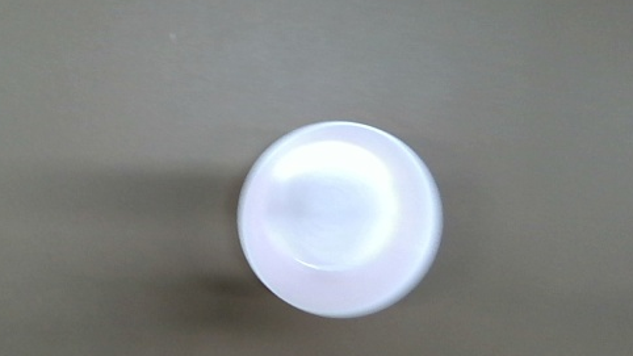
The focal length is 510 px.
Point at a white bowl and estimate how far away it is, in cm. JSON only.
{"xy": [340, 206], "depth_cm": 35.0}
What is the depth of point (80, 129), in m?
0.349
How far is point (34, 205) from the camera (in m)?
0.355
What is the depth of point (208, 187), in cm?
35.2
